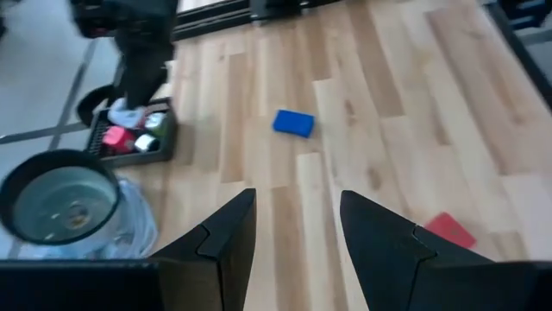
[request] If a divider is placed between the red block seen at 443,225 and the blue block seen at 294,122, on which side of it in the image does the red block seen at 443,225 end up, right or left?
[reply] Right
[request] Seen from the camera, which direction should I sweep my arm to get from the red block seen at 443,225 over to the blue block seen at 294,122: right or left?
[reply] Left
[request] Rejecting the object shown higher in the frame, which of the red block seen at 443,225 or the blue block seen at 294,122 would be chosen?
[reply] The red block
